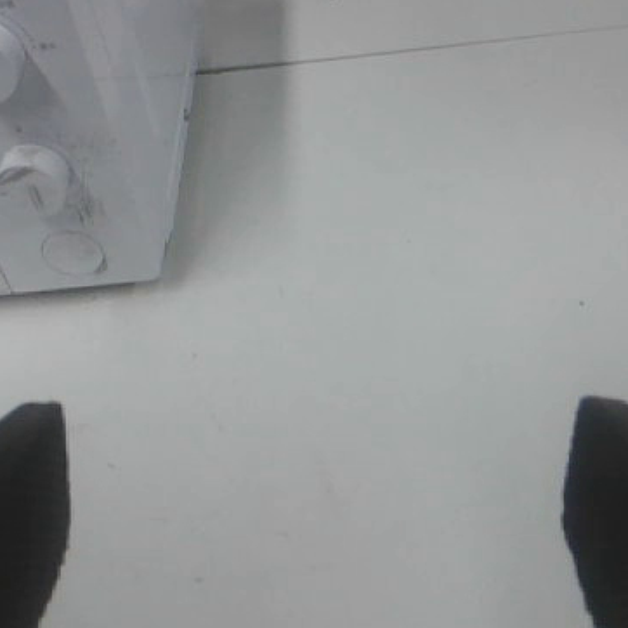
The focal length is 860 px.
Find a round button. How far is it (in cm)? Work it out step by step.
Position in the image: (70, 252)
Edges: (42, 253), (103, 253)
Apparent size = 103 - 42 = 61 px
Actual size ~ 3.5 cm
Depth = focal length * actual size / apparent size = 860 * 3.5 / 61 = 49.3 cm
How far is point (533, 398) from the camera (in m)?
0.46
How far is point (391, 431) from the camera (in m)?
0.46
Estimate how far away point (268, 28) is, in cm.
75.3
